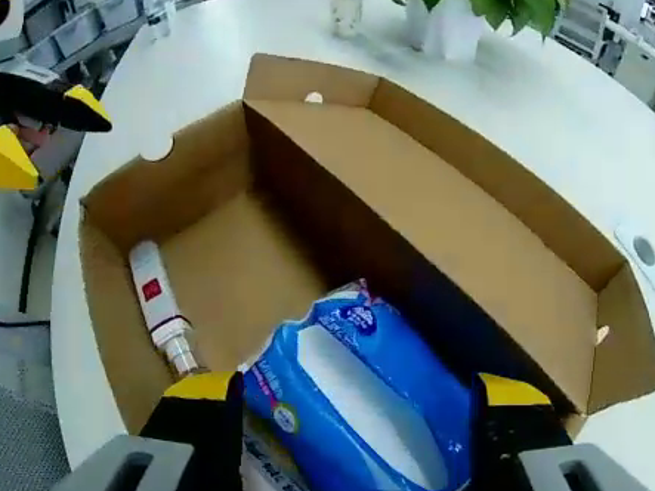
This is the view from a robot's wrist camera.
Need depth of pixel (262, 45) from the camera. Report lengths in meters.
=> 0.520 meters
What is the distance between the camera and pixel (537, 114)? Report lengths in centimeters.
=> 35.1 centimeters
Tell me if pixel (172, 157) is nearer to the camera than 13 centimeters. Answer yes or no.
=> no
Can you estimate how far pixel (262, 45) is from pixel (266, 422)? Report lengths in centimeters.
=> 62.4 centimeters
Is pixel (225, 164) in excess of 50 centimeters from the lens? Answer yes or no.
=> no
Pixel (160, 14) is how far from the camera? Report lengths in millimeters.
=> 622 millimeters
